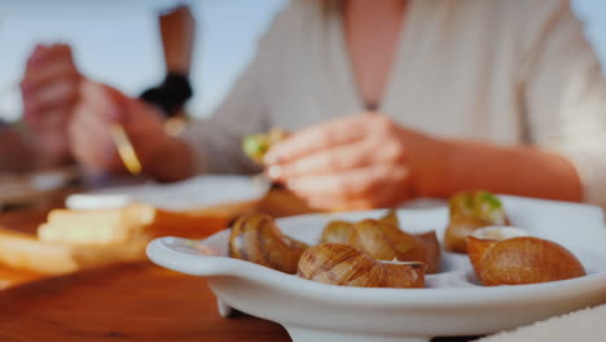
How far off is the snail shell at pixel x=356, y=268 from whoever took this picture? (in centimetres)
28.3 cm

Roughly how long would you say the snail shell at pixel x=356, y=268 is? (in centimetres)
4.7 cm

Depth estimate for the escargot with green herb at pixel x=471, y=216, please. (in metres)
0.348 m

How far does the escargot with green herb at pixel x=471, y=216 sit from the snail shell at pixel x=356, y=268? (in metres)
0.088 m

